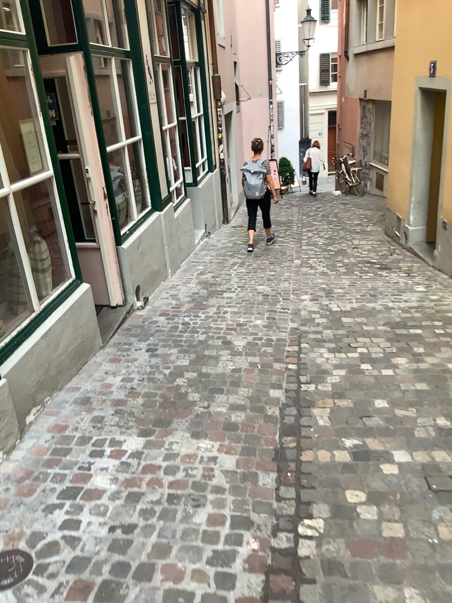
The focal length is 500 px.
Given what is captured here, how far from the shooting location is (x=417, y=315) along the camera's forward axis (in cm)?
426

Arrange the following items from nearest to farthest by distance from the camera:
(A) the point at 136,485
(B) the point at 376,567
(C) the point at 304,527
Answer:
1. (B) the point at 376,567
2. (C) the point at 304,527
3. (A) the point at 136,485

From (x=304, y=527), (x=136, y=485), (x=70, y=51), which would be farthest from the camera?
(x=70, y=51)

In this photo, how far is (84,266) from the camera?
4.41 metres

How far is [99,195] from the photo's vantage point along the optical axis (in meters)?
4.18

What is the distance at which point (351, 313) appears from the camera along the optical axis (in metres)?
4.36

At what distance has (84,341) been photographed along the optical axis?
3494 mm

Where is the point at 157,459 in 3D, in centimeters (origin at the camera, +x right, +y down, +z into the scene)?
(-32, 79, 241)

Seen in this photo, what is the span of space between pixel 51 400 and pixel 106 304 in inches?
64.0

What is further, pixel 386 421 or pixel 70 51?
pixel 70 51

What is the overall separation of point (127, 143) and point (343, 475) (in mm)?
3635

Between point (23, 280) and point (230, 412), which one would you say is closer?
point (230, 412)

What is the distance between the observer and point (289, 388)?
309cm

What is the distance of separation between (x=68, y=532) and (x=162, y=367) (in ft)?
4.99

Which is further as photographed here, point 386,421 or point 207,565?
point 386,421

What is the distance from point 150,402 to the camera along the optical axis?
116 inches

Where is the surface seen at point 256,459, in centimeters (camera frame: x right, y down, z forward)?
(15, 79, 241)

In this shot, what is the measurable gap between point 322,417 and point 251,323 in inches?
59.9

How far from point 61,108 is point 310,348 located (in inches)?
96.8

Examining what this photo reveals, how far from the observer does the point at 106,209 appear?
14.1ft

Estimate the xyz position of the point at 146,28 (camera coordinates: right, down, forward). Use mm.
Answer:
(-776, -2615, 4910)

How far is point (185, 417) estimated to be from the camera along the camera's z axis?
9.15 ft

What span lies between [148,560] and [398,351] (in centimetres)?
238
